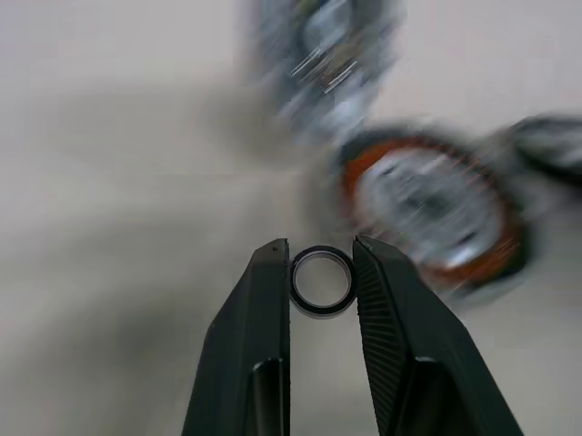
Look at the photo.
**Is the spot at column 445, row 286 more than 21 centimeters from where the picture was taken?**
No.

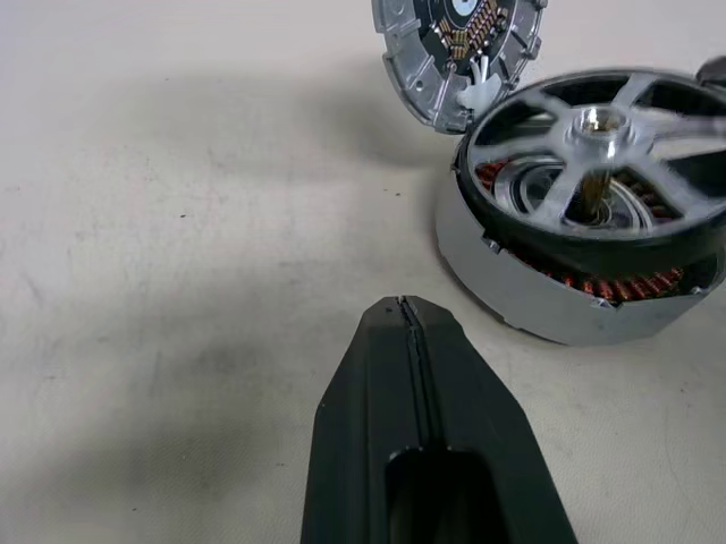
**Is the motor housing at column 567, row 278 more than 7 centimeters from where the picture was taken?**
Yes.

